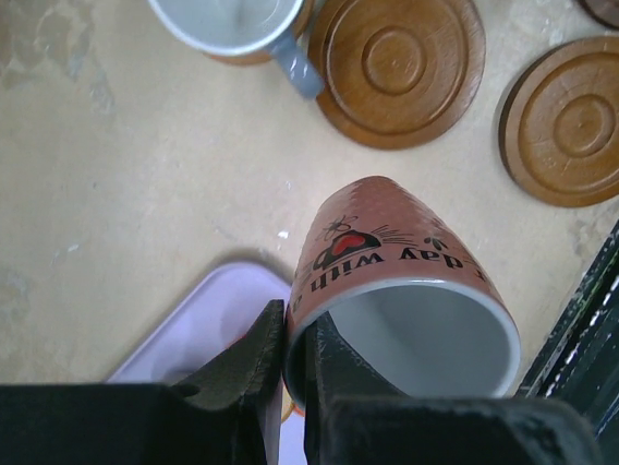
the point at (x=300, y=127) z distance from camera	284 millimetres
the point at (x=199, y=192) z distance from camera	301 millimetres
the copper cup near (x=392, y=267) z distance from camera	108 millimetres
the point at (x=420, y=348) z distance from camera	154 millimetres
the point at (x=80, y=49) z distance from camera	270 millimetres
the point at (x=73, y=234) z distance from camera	313 millimetres
